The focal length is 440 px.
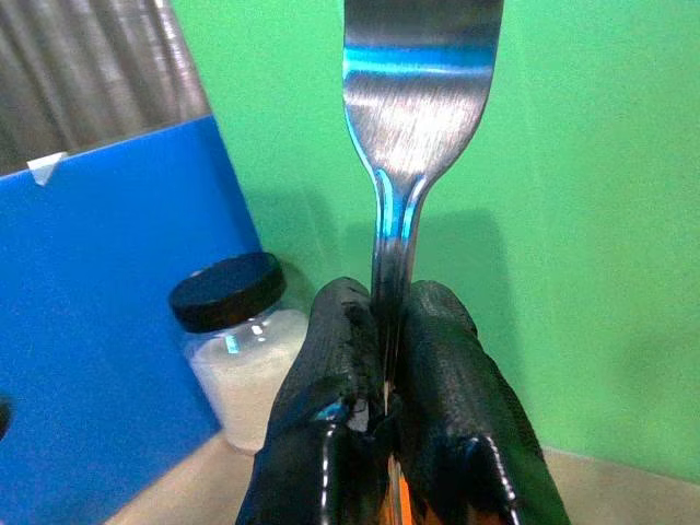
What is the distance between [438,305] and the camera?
0.288 ft

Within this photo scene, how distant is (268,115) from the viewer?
332mm

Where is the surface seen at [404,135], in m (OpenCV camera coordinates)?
(0.011, -0.026, 0.095)

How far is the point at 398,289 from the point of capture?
8.8 centimetres

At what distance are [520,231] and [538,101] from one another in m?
0.072

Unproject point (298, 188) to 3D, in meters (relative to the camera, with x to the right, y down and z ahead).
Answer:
(-0.043, -0.055, 0.349)

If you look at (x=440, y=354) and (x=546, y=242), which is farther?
(x=546, y=242)

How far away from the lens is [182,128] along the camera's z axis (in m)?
0.422

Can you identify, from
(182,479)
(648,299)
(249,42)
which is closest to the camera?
(648,299)

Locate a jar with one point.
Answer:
(242, 349)

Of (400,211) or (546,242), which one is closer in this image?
(400,211)

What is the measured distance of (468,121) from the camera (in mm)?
93

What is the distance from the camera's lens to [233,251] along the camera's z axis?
450mm

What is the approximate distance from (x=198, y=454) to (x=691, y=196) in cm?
43.1

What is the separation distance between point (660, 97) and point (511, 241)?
0.100m

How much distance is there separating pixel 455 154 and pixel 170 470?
43.0 centimetres

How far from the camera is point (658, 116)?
18.8 cm

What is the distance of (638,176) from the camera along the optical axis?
0.203m
